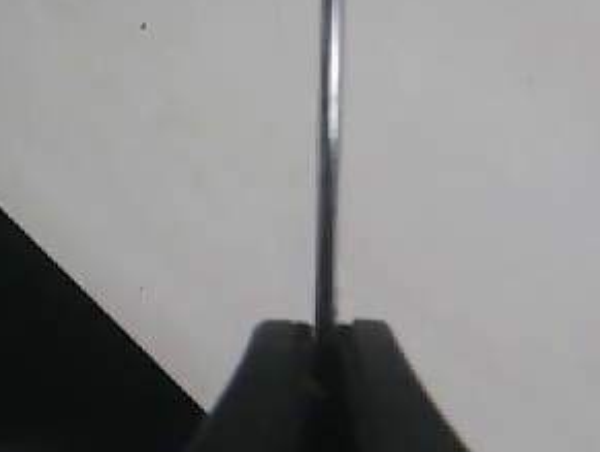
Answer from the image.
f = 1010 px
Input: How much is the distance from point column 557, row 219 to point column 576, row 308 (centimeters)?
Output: Best guess: 2.3 cm.
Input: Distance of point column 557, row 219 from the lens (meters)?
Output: Roughly 0.253 m from the viewpoint.
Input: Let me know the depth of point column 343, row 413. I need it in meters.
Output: Approximately 0.099 m.
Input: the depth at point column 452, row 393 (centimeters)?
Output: I'd estimate 27.9 cm.
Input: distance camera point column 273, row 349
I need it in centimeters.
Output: I'd estimate 10.8 cm.
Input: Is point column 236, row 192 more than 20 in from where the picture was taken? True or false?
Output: false
